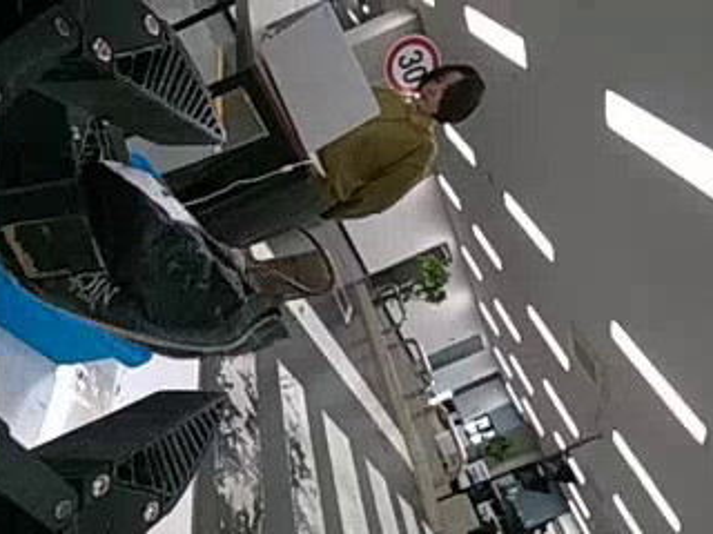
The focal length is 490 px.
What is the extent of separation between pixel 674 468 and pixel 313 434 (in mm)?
3765

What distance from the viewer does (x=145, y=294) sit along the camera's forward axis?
18.1 centimetres

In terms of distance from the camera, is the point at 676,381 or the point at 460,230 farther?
the point at 460,230

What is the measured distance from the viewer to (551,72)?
3.818 meters

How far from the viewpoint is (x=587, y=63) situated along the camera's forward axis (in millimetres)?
3252

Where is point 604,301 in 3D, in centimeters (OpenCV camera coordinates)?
(246.4, 34.3, 459.6)

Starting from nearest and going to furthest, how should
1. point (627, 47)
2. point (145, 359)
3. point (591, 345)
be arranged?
1. point (145, 359)
2. point (627, 47)
3. point (591, 345)

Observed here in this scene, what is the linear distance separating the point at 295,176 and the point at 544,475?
20.317ft

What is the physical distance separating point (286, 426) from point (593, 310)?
11.703 feet

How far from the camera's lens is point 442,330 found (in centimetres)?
804.0

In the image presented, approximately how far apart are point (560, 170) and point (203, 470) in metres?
3.860

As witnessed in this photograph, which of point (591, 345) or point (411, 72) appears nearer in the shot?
point (411, 72)

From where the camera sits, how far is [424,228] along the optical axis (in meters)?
8.075

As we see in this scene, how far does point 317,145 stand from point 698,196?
244.7 cm

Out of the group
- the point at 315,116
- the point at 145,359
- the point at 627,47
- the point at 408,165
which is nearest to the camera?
the point at 145,359

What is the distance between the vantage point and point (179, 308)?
7.23 inches

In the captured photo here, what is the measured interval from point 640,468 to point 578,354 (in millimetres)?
1466

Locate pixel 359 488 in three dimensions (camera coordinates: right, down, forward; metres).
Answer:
(0.033, 1.724, 3.768)

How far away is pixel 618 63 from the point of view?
2886mm

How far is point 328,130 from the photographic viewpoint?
4.437 feet

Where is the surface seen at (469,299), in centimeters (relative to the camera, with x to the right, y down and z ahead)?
(189.7, 54.1, 800.2)

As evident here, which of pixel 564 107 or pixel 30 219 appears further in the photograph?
pixel 564 107

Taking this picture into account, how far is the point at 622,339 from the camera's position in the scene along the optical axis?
432.1cm
